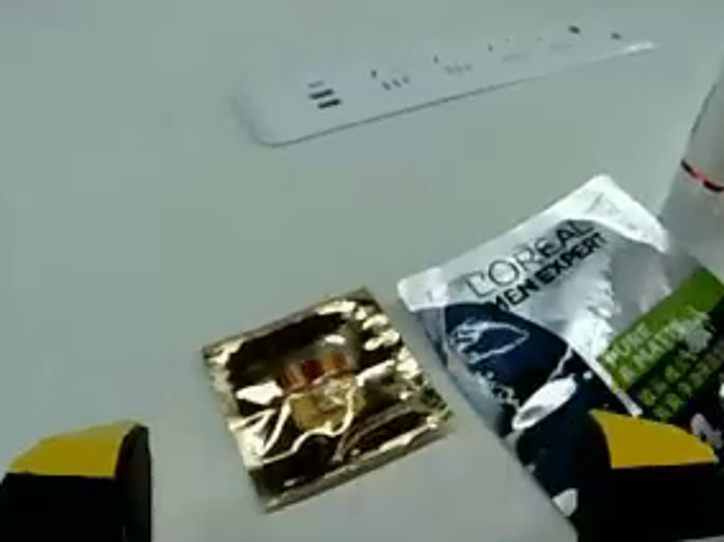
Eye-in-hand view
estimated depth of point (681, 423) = 16.6 cm
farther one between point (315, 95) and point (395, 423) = point (315, 95)
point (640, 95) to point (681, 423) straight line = 22.0 cm
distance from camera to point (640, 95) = 29.8 cm
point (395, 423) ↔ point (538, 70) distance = 24.3 cm
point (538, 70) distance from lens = 31.1 cm
